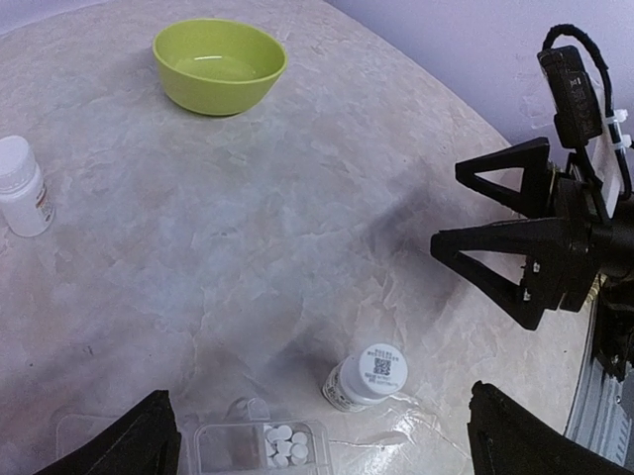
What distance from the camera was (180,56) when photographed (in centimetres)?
26.7

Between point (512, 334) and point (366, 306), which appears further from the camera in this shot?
point (512, 334)

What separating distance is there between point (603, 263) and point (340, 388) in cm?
17.0

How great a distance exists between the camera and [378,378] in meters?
0.15

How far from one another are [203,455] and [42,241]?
0.15m

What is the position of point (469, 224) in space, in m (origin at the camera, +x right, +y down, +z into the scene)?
(0.143, -0.013, 0.312)

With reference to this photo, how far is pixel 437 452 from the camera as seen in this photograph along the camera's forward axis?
18.3cm

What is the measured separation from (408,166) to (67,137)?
0.982 ft

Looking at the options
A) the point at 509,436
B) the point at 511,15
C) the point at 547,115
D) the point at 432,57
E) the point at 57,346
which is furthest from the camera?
the point at 432,57

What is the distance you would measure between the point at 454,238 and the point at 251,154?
0.16 m

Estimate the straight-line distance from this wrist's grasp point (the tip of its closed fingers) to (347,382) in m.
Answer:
0.07

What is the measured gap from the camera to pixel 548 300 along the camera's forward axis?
0.507ft

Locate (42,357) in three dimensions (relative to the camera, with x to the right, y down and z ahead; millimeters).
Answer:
(-145, 63, 136)

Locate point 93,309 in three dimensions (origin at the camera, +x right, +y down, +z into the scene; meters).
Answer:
(-0.123, 0.039, 0.162)

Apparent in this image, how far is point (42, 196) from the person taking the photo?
156 mm

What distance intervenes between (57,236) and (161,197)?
7.4cm

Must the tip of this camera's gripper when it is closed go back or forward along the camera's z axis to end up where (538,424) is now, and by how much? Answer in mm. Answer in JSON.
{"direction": "back", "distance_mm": 30}

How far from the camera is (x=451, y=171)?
1.148 feet

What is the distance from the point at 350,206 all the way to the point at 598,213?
176mm

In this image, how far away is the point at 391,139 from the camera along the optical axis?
1.122 feet

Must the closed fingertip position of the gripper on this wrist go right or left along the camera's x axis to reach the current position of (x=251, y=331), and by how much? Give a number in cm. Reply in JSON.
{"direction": "left", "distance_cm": 3.9}

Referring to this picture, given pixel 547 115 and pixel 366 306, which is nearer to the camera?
pixel 366 306

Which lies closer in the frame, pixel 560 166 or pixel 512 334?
pixel 512 334

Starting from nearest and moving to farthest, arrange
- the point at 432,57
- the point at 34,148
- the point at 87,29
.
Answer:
the point at 34,148 < the point at 87,29 < the point at 432,57

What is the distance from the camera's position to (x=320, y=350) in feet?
0.65

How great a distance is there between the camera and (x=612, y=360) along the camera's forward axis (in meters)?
0.28

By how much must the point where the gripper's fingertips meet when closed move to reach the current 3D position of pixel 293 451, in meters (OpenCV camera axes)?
(-0.014, 0.060, 0.063)
